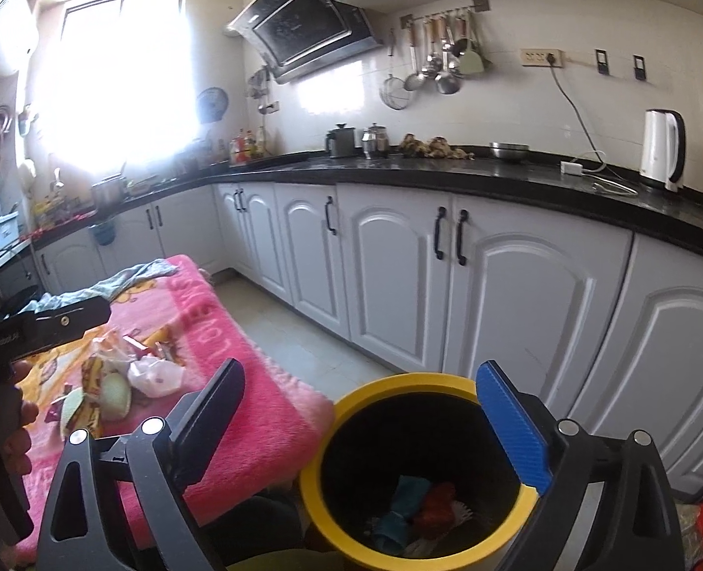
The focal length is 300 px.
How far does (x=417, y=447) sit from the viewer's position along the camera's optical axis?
17.06 inches

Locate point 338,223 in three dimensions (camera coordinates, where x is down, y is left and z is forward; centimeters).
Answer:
(-19.8, 4.1, 94.3)

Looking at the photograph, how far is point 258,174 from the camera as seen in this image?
3.893 ft

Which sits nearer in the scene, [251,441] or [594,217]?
[251,441]

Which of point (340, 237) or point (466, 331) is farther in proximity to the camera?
point (340, 237)

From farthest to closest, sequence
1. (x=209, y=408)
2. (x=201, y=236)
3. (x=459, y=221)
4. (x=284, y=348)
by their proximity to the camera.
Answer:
(x=201, y=236)
(x=284, y=348)
(x=459, y=221)
(x=209, y=408)

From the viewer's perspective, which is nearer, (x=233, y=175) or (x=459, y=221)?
(x=459, y=221)

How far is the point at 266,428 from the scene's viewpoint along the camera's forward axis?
0.283 m

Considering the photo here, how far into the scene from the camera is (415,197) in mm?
687

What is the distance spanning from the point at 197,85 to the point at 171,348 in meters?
2.410

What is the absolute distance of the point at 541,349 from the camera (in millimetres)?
569

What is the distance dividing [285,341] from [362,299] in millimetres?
538

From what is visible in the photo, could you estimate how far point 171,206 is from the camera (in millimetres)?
1577

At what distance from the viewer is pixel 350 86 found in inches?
52.91

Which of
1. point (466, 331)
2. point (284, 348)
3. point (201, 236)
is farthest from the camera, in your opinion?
point (201, 236)

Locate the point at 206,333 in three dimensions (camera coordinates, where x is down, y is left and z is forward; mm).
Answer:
(79, 236, 449)

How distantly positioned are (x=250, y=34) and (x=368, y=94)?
984 mm

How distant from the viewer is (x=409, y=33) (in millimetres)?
974

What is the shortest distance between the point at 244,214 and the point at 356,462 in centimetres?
138.3

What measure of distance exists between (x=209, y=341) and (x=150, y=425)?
0.398 metres

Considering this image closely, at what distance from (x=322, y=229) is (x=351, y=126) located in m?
0.796

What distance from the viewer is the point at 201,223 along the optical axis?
174.4 cm

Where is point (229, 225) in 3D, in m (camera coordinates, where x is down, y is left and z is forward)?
(-0.364, 0.755, 1.727)
